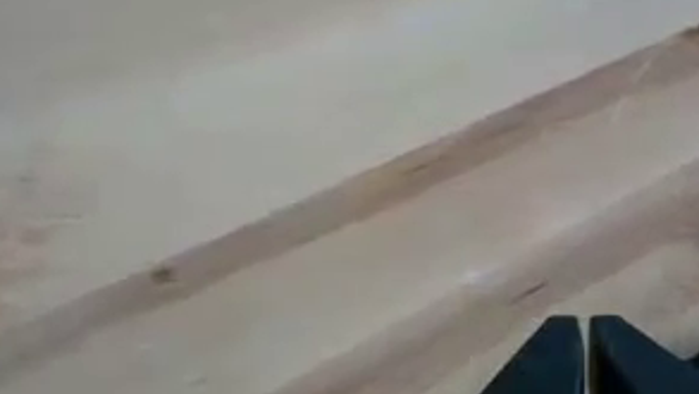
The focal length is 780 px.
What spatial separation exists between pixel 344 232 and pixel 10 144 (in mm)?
85

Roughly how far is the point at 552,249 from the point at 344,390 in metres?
0.075

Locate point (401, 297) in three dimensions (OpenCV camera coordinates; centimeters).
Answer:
(1.5, 2.8, 21.9)

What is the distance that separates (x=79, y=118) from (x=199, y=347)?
66mm

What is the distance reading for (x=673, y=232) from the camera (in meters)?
0.240

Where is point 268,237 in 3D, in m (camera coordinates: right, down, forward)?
(-0.021, 0.011, 0.217)

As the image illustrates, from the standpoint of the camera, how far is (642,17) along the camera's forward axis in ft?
0.853

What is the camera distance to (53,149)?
214mm

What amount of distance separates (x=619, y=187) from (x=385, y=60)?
0.278 ft

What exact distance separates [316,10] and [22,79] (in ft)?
0.258

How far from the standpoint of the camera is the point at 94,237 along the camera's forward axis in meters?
0.210

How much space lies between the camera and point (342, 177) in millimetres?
225

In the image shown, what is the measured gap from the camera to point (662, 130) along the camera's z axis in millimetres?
250

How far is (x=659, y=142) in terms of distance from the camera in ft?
0.813

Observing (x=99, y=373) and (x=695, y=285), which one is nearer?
(x=99, y=373)

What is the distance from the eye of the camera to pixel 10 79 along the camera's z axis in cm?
21.7

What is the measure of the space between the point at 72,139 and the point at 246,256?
52 millimetres

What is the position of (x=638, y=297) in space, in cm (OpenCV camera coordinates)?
(9.1, 3.2, 23.2)

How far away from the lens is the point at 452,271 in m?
0.223

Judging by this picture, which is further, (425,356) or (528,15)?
(528,15)
